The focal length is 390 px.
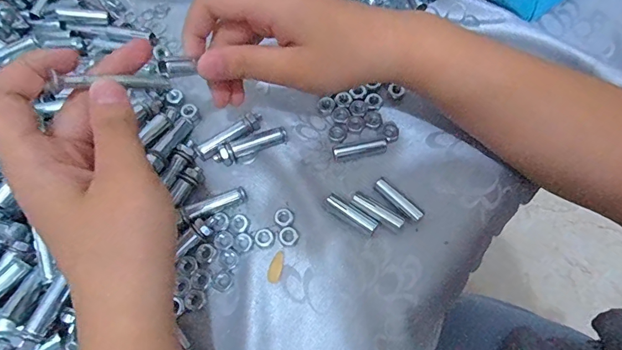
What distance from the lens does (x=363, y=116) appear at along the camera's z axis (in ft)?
0.994

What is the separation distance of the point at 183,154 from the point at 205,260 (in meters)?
0.077

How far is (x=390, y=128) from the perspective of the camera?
0.979 ft

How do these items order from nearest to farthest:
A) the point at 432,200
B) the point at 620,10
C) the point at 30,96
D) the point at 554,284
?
the point at 30,96
the point at 432,200
the point at 620,10
the point at 554,284

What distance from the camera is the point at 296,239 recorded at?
27.0 cm

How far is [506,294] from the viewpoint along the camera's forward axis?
987 mm

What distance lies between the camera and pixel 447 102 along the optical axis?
25.5cm

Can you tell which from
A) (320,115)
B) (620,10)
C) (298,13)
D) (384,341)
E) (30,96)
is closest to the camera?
(30,96)

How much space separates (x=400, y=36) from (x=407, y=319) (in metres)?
0.177

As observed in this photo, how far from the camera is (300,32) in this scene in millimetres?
220

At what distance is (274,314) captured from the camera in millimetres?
254

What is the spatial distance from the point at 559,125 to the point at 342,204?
149mm

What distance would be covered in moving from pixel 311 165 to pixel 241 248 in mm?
78

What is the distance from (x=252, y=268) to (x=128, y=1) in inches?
10.47

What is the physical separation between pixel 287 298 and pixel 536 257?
38.15 inches

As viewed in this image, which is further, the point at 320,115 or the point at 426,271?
the point at 320,115

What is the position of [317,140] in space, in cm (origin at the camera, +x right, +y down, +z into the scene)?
(0.5, -2.6, 30.1)

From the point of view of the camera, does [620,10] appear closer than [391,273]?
No

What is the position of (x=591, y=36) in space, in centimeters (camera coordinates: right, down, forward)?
(23.5, -11.5, 32.6)

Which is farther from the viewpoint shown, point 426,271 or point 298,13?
point 426,271

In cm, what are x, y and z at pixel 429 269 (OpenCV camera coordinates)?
(8.0, 6.5, 26.2)

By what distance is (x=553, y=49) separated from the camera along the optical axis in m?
0.306

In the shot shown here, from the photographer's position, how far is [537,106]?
9.71 inches
